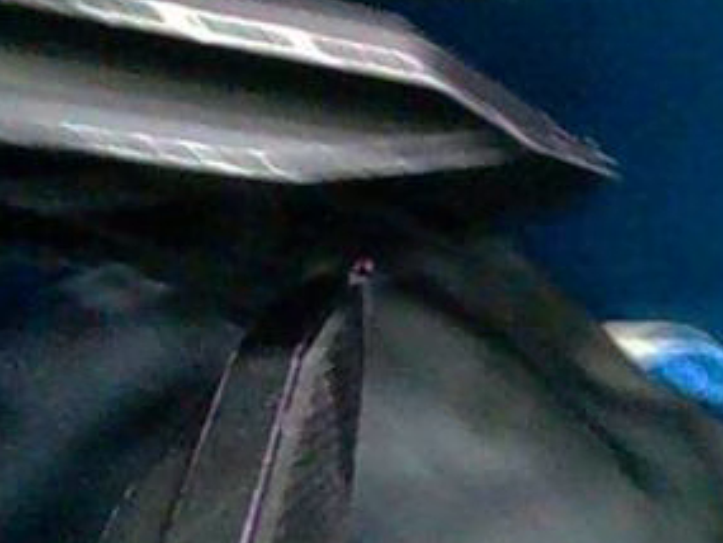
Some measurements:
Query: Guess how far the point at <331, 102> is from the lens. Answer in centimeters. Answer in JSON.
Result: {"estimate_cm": 9.5}
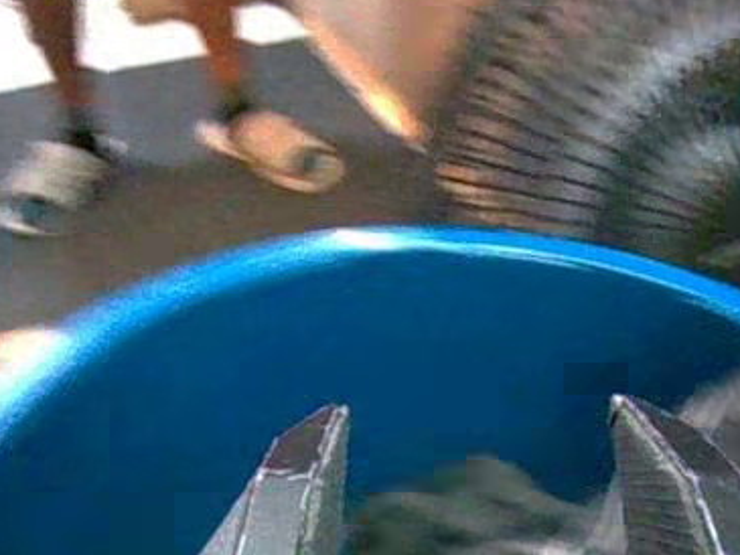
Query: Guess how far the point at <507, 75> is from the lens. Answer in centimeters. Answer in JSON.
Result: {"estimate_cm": 33.3}
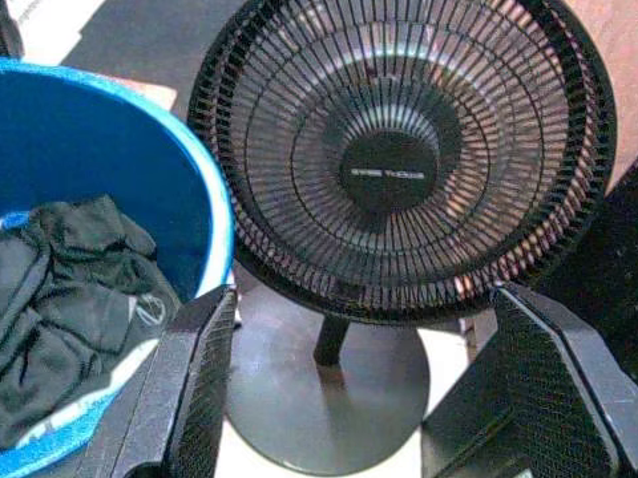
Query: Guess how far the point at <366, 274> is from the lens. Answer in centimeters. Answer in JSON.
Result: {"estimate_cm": 52.6}
